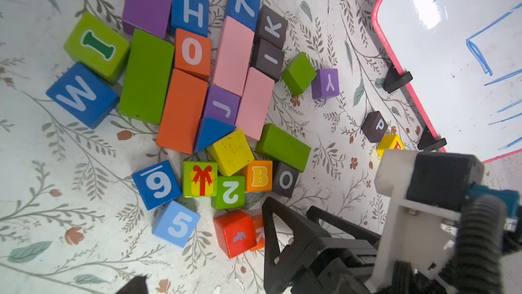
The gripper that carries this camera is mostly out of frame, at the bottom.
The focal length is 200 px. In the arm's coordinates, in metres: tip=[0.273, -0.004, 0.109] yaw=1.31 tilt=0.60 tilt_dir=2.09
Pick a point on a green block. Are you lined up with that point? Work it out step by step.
Green block: at (95, 46)
Where the gripper would land if it went straight down: (198, 223)
Error right in the image ≈ -0.069 m
Error up in the image ≈ 0.128 m
Image right, in the arm's axes = (cos(yaw), sin(yaw)) = (cos(1.31), sin(1.31)) = (0.258, 0.966)
Image up, in the arm's axes = (-sin(yaw), cos(yaw)) = (-0.966, 0.258)
Move = error right × image right + error up × image up = -0.069 × (0.258, 0.966) + 0.128 × (-0.966, 0.258) = (-0.141, -0.034) m
Goal = tip + move = (0.273, -0.004) + (-0.141, -0.034) = (0.132, -0.038) m
Length of the move = √((-0.141)² + (-0.034)²) = 0.145 m
Lined up (within 0.02 m)? 0.145 ≥ 0.02, so no
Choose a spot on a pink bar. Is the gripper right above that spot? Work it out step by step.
Pink bar: at (258, 92)
Where the gripper would land if it went straight down: (198, 223)
Error right in the image ≈ 0.057 m
Error up in the image ≈ 0.119 m
Image right, in the arm's axes = (cos(yaw), sin(yaw)) = (cos(1.31), sin(1.31)) = (0.258, 0.966)
Image up, in the arm's axes = (-sin(yaw), cos(yaw)) = (-0.966, 0.258)
Move = error right × image right + error up × image up = 0.057 × (0.258, 0.966) + 0.119 × (-0.966, 0.258) = (-0.100, 0.086) m
Goal = tip + move = (0.273, -0.004) + (-0.100, 0.086) = (0.173, 0.082) m
Length of the move = √((-0.100)² + 0.086²) = 0.132 m
Lined up (within 0.02 m)? 0.132 ≥ 0.02, so no
